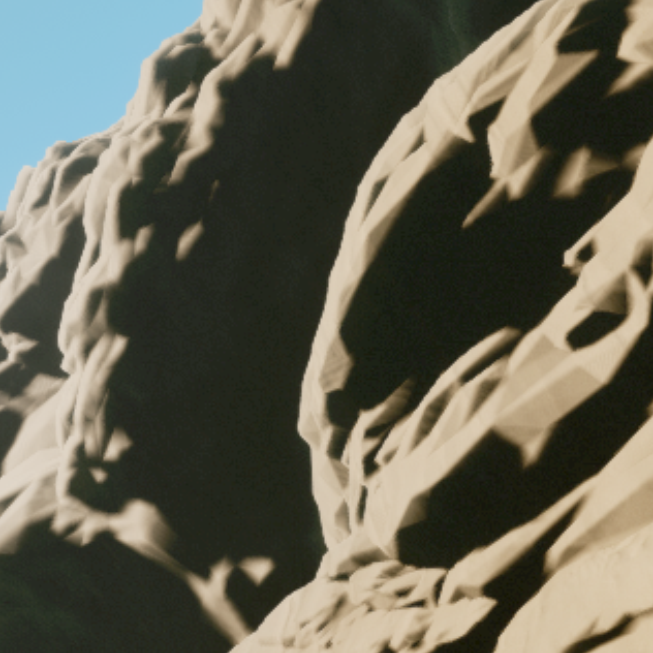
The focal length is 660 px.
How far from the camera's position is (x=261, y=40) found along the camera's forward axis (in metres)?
36.0

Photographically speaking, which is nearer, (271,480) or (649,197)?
(649,197)

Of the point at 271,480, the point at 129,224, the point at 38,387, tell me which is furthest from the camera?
the point at 38,387

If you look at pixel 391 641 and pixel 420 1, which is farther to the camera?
pixel 420 1

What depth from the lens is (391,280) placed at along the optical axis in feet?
55.2

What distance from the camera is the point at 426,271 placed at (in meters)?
16.5

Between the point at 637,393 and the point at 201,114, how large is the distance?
28737 millimetres

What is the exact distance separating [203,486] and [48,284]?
2808cm

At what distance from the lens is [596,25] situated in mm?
14361

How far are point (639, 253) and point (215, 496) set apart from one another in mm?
25607

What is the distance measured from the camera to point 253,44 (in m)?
36.2

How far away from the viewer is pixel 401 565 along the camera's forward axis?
15.7 metres

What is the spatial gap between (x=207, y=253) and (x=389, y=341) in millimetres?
18512

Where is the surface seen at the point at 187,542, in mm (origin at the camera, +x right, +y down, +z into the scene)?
(-6336, 9937, 30000)

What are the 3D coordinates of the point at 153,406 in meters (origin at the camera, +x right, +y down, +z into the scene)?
(-8.90, 4.21, 34.67)

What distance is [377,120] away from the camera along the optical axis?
1331 inches

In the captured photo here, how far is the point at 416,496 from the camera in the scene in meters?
14.4

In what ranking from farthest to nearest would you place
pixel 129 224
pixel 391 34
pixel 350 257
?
pixel 129 224
pixel 391 34
pixel 350 257

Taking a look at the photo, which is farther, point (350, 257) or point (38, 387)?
point (38, 387)

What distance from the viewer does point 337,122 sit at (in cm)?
3362

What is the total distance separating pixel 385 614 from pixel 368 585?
85 cm

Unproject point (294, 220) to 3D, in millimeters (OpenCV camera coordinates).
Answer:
(-1504, -5175, 33282)

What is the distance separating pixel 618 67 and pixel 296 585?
22.3m
